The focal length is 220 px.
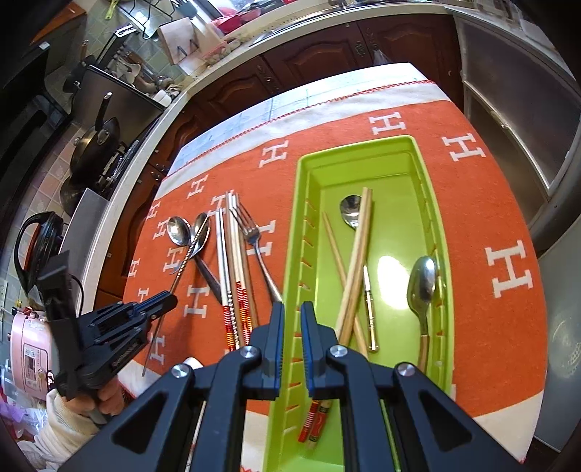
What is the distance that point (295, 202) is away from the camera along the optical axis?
0.629ft

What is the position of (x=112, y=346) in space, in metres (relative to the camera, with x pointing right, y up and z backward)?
(-0.159, -0.086, -0.136)

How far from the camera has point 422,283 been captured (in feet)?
0.482

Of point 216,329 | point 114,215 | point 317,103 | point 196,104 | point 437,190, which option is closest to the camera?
point 437,190

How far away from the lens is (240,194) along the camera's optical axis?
0.312m

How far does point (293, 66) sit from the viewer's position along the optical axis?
1.993 feet

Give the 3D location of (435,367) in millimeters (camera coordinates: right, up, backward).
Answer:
(100, -80, -113)

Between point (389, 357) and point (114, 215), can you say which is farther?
point (114, 215)

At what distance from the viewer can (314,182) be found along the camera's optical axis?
22.9 centimetres

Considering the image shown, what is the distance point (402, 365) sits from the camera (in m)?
0.067

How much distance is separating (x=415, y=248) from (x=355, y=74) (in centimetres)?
40.5

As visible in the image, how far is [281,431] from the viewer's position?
0.417ft

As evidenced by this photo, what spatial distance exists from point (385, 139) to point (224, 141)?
0.374 m

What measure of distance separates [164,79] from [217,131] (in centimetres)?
73.7

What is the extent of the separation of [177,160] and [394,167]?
22.97 inches

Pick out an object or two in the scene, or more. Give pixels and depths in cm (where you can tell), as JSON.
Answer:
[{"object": "green tray", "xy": [392, 174], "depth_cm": 20.5}, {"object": "small gold-handled utensil", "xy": [370, 316], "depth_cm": 16.1}, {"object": "white sleeve", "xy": [73, 418]}]

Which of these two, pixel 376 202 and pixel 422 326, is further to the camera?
pixel 376 202

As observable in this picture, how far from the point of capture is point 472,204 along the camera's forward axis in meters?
0.156
